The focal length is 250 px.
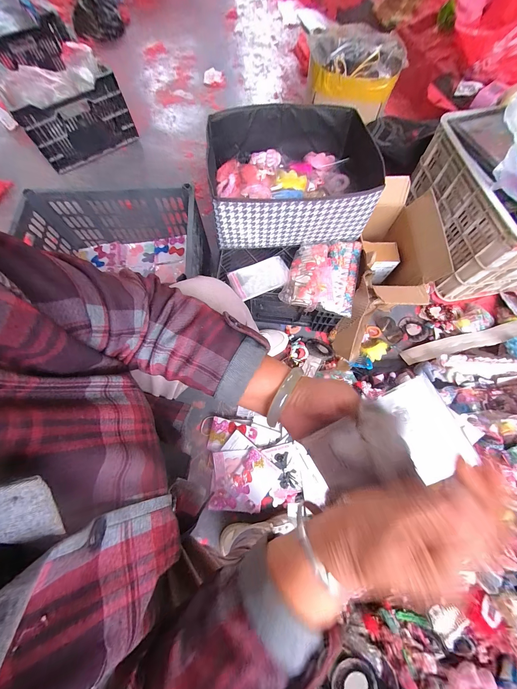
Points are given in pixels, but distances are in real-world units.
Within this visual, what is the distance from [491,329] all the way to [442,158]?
22.34 inches

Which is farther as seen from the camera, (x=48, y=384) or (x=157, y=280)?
(x=157, y=280)

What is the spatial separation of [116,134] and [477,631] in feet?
6.679

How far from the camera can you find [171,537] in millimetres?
233

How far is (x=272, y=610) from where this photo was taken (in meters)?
0.176

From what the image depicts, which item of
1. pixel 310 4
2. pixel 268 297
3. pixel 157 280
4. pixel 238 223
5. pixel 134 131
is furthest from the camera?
pixel 310 4

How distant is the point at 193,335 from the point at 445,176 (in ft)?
3.245

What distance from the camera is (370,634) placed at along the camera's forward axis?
594 mm

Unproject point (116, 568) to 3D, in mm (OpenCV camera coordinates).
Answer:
(-103, 163, 183)

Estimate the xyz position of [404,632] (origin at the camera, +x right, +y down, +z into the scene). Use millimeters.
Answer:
(329, 648, 565)

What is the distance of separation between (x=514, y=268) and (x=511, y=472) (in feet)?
1.881

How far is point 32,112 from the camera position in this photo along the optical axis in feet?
3.176

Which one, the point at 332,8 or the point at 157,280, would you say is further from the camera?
the point at 332,8

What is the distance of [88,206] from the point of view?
769 mm

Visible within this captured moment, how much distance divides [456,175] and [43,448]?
3.640 ft

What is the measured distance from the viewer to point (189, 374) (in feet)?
0.935

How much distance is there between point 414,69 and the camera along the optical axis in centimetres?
108.9

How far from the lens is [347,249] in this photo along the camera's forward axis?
709 millimetres

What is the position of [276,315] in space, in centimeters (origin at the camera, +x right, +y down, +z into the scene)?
(5.7, -9.3, 80.2)

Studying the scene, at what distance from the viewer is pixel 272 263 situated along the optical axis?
28.13 inches

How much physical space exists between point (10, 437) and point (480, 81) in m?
1.614

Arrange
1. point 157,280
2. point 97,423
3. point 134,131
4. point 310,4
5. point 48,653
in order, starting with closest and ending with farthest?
point 48,653 → point 97,423 → point 157,280 → point 134,131 → point 310,4

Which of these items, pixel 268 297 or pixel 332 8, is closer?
pixel 268 297
